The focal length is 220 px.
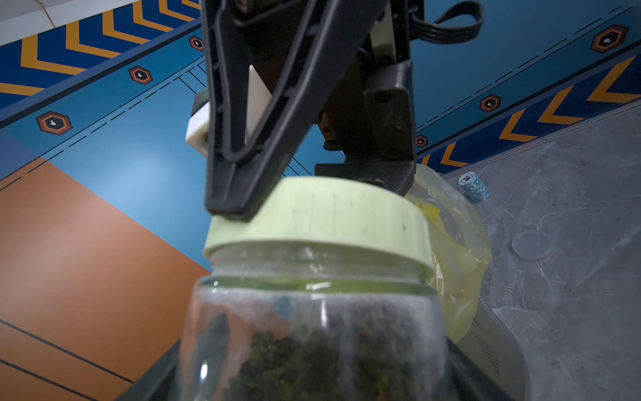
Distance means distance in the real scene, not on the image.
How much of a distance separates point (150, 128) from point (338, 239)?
620 mm

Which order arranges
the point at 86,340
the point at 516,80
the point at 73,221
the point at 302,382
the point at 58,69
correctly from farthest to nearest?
the point at 516,80
the point at 58,69
the point at 73,221
the point at 86,340
the point at 302,382

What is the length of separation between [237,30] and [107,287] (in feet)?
1.706

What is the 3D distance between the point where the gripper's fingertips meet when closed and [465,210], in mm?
193

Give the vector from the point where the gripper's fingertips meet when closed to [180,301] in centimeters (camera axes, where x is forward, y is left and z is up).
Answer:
(36.2, 27.3, -14.9)

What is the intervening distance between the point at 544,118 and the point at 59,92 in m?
1.090

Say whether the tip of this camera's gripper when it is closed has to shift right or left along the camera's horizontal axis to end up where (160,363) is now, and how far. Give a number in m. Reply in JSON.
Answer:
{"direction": "left", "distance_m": 0.040}

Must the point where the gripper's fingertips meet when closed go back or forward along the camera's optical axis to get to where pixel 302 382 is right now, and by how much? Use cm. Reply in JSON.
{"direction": "back", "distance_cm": 4.9}

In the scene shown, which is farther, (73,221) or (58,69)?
(58,69)

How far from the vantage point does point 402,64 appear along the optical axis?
0.103 m

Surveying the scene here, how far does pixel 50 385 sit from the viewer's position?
13.36 inches

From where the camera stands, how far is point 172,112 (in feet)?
1.812

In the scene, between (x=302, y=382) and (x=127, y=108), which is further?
(x=127, y=108)

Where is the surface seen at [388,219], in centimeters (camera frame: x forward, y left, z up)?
(5.7, -1.9, -0.5)

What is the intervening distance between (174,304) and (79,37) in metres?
0.575

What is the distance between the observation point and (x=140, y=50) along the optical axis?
0.549m

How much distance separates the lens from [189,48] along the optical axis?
62.6cm

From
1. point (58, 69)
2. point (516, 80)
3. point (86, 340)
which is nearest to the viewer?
point (86, 340)

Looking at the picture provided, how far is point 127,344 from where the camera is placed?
398mm

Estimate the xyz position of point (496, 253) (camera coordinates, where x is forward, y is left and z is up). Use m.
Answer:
(0.452, -0.369, -0.107)

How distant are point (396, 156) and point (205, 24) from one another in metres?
0.112

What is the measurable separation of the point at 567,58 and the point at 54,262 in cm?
105.1

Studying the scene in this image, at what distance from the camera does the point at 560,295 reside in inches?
13.62

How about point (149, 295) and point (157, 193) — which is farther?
point (157, 193)

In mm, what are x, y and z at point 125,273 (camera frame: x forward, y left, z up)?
(422, 356, -136)

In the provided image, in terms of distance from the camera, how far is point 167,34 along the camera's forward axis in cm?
59.9

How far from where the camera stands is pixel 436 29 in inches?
3.84
